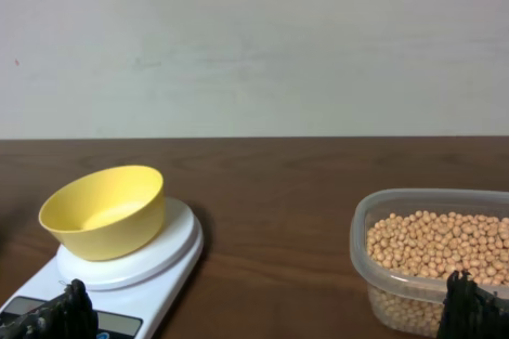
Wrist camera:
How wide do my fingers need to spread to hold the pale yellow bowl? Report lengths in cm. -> Approx. 9.8 cm.
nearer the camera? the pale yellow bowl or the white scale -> The white scale.
